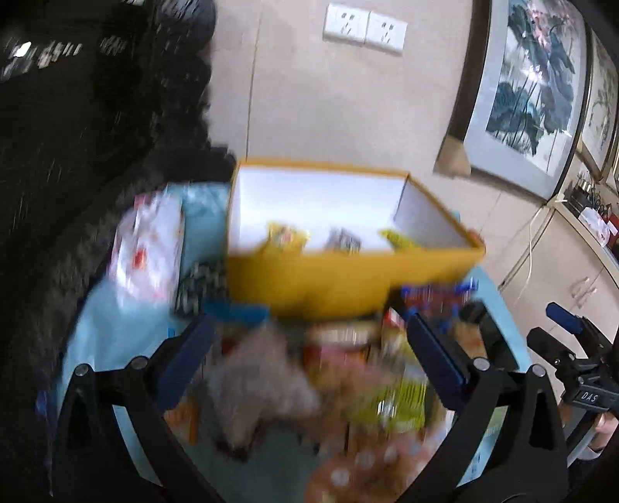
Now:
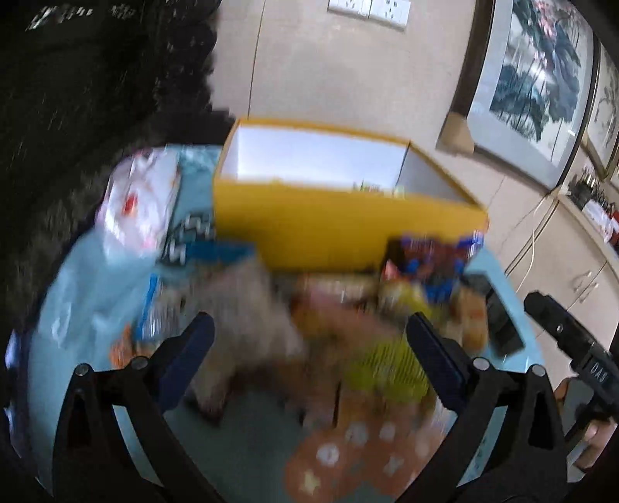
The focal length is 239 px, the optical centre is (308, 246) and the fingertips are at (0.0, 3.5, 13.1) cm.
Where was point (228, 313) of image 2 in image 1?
[252, 379]
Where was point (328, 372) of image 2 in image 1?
[339, 414]
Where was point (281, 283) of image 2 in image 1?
[292, 336]
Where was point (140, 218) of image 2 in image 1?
[150, 271]
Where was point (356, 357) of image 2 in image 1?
[362, 401]
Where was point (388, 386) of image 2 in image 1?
[390, 421]
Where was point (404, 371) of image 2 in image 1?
[404, 406]
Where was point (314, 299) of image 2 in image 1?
[324, 355]
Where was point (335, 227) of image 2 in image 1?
[340, 284]
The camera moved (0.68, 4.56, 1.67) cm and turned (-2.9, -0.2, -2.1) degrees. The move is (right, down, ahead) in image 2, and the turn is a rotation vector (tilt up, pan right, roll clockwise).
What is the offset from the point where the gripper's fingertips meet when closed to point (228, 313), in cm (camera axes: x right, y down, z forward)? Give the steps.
Match in image 1: (252, 379)
Lens distortion: too large to triangulate
Depth by eye ≈ 13.7 cm
Right of the camera ≈ -4.9 cm
Down from the camera ≈ 4.1 cm
From the fingertips = (right, down, depth) − fingertips = (-4.9, 4.1, 13.7) − (0.0, 3.5, 13.1) = (-4.9, 0.6, 0.6) cm
Between the fingers? maybe
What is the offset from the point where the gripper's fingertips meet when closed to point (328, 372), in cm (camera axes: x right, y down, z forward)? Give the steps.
Match in image 1: (339, 414)
Lens distortion: too large to triangulate
Depth by eye ≈ 15.7 cm
Right of the camera ≈ 1.4 cm
Down from the camera ≈ 9.3 cm
From the fingertips = (right, down, depth) − fingertips = (1.4, 9.3, 15.7) − (0.0, 3.5, 13.1) = (1.4, 5.8, 2.6) cm
Between the fingers? no
